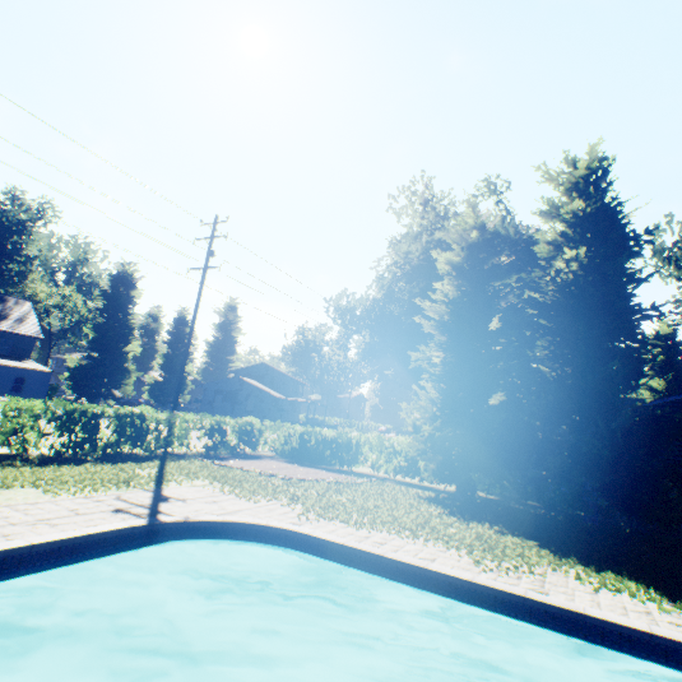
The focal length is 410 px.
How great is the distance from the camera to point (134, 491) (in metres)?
10.8

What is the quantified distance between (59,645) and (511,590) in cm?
734

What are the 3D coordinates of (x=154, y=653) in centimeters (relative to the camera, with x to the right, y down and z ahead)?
(-354, 593, 828)

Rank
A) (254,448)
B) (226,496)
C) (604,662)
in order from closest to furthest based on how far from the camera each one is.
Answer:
(604,662) → (226,496) → (254,448)

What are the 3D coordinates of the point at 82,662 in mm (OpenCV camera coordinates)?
(-4314, 5347, 7295)

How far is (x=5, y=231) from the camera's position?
5241cm

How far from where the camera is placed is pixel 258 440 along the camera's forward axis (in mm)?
22816

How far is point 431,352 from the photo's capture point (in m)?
16.3

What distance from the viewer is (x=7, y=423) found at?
1250cm

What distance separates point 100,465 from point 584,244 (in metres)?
18.0

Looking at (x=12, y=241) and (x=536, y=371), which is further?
(x=12, y=241)

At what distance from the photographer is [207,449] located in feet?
63.6

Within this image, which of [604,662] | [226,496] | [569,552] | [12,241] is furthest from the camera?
[12,241]

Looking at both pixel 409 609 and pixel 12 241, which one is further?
pixel 12 241

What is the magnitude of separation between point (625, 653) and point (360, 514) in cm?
595

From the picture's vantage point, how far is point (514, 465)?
1443cm

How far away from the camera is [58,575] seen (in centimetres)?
688

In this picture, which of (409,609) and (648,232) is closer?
(409,609)

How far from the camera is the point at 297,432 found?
72.0ft

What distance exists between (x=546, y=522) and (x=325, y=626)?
828 centimetres

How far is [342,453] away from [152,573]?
41.4 ft

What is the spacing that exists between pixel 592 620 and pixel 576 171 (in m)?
15.0

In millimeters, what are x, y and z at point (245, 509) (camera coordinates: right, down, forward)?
(-2312, 4074, 10304)
